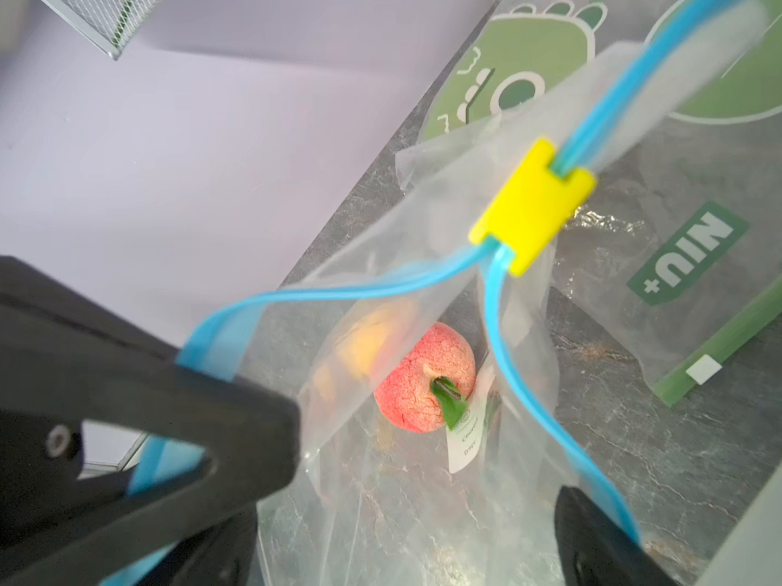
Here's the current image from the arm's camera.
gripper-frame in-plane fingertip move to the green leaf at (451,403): Right 0.036 metres, down 0.100 metres.
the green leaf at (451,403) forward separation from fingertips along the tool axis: 0.157 metres.
